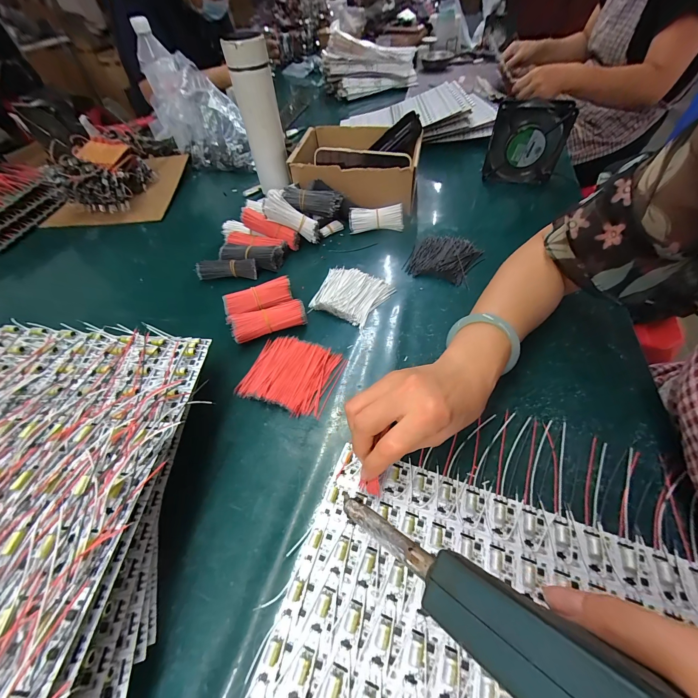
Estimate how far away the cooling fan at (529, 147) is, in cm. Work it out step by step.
Endpoints: (483, 180), (574, 103)
True span ≈ 22.0 cm
Span in pixels = √((574 - 483)² + (180 - 103)²) = 119 px
Focal length ≈ 300 px
Depth = focal length × true span / span in pixels = 300 × 22.0 / 119 = 55.5 cm
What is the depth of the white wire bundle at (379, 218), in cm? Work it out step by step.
Endpoints: (348, 220), (403, 217)
True span ≈ 9.3 cm
Span in pixels = √((403 - 348)² + (220 - 217)²) = 55 px
Depth = focal length × true span / span in pixels = 300 × 9.3 / 55 = 50.7 cm
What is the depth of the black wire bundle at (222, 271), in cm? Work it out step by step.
Endpoints: (195, 270), (257, 269)
True span ≈ 9.4 cm
Span in pixels = √((257 - 195)² + (270 - 269)²) = 62 px
Depth = focal length × true span / span in pixels = 300 × 9.4 / 62 = 45.5 cm
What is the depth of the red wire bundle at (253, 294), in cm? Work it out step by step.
Endpoints: (224, 309), (290, 287)
True span ≈ 9.4 cm
Span in pixels = √((290 - 224)² + (309 - 287)²) = 70 px
Depth = focal length × true span / span in pixels = 300 × 9.4 / 70 = 40.3 cm
